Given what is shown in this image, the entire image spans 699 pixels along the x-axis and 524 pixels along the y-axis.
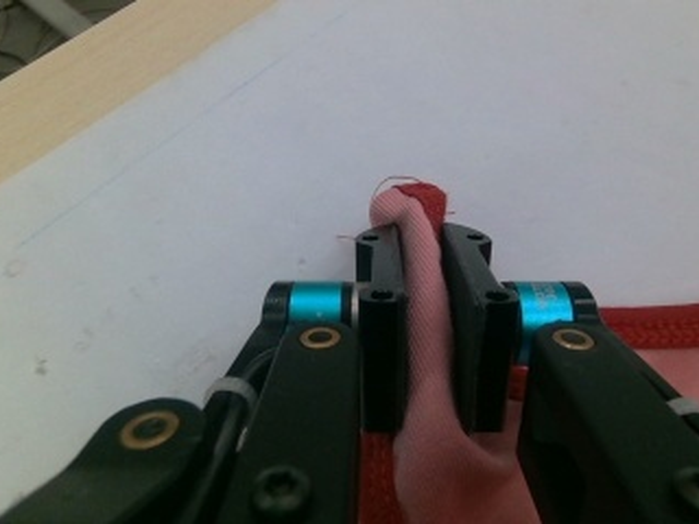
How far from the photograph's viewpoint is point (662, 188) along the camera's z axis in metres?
0.125

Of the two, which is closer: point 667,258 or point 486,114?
point 667,258

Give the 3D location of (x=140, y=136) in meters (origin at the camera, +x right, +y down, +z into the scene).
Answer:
(-0.067, -0.041, 0.157)

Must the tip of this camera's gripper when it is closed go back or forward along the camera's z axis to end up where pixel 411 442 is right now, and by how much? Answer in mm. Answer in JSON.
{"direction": "back", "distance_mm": 32}

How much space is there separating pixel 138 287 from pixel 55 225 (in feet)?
0.122

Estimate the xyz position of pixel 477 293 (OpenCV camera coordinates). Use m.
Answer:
(0.021, 0.005, 0.078)

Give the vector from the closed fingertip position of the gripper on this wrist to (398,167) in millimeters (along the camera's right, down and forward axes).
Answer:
(-2, -35, 26)

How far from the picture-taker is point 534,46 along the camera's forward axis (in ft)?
0.508

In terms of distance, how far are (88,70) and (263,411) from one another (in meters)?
0.182

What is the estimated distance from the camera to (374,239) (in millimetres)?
100

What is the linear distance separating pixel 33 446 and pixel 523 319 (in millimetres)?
115

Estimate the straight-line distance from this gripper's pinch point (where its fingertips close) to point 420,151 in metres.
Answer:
0.049

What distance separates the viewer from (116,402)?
11.8cm

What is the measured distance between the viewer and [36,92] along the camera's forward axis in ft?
0.620

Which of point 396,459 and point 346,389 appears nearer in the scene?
point 346,389

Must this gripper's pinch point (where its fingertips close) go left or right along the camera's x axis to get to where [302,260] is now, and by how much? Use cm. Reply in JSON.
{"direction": "left", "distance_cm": 2.9}

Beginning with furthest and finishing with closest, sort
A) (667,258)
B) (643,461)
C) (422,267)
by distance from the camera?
(667,258) > (422,267) > (643,461)

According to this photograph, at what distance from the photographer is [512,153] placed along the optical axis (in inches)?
5.36

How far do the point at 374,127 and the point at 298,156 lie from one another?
2.5 cm

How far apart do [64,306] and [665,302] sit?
6.11 inches

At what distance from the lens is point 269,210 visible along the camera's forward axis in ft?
0.452

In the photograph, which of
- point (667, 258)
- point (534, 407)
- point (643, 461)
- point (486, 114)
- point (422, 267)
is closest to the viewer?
point (643, 461)

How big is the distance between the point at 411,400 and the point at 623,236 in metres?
0.077

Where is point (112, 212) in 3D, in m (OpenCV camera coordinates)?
(-0.070, -0.015, 0.144)

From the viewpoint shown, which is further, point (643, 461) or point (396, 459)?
point (396, 459)

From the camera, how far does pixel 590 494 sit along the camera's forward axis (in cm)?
5.3

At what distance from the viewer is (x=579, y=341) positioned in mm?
71
